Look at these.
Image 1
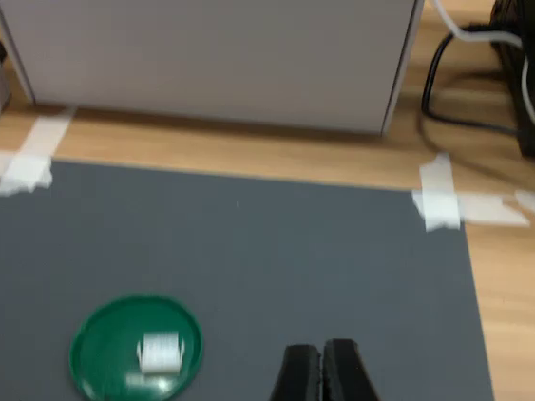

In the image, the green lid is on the left.
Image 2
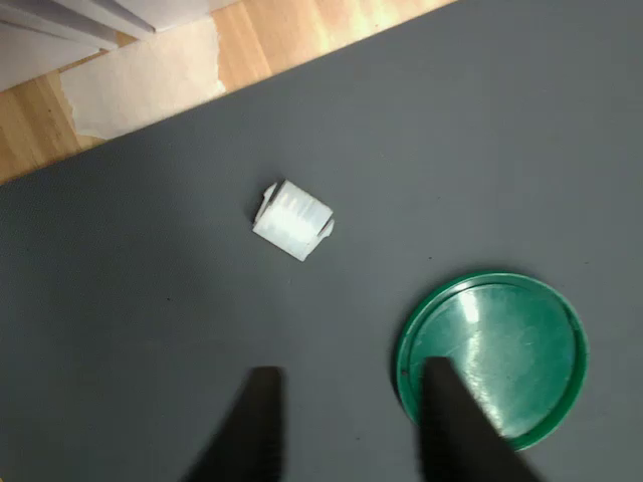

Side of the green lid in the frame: right.
